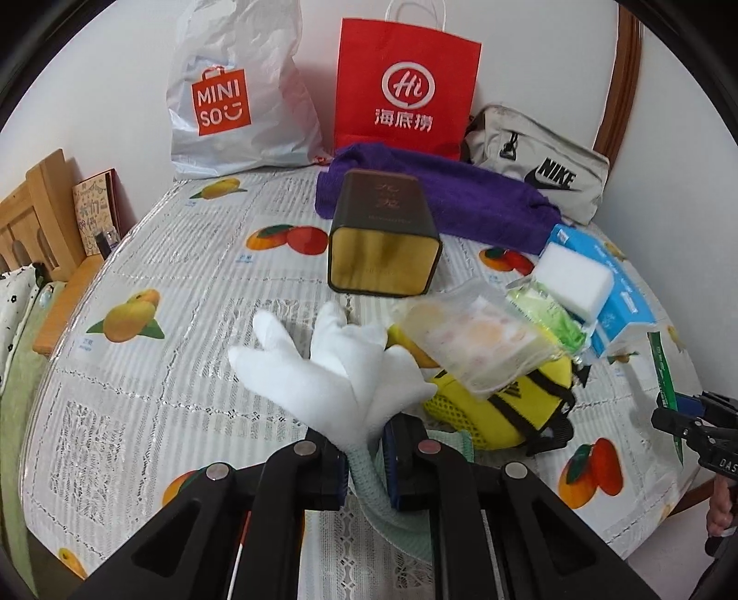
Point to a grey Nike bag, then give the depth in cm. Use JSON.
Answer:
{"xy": [540, 157], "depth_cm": 39.4}

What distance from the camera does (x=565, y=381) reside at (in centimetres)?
15.7

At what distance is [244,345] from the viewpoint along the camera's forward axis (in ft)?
0.606

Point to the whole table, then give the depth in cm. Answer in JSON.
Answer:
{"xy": [152, 259], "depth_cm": 23.4}

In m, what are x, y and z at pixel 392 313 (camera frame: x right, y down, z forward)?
(0.022, -0.006, 0.221)

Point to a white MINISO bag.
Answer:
[231,93]

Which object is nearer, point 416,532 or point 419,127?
point 416,532

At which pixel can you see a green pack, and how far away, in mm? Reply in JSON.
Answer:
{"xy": [549, 309], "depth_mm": 198}

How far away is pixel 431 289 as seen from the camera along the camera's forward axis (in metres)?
0.245

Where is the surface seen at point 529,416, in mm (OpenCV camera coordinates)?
(99, 57, 142)

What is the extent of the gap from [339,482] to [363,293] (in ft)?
0.569

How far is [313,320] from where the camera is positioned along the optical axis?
20.7 centimetres

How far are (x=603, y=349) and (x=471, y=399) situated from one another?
186 millimetres

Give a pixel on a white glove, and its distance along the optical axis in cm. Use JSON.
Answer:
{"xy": [332, 365], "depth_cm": 11.6}

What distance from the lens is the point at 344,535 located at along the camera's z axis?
0.379ft

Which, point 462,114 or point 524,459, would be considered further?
point 462,114

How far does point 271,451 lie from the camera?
141 millimetres

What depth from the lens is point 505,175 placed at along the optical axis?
427mm

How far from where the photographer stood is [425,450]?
7.7cm

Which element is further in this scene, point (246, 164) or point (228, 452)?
point (246, 164)

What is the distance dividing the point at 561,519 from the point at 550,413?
0.398ft

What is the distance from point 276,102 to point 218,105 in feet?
0.270

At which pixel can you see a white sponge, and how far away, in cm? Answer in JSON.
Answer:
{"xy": [577, 282], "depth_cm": 20.7}
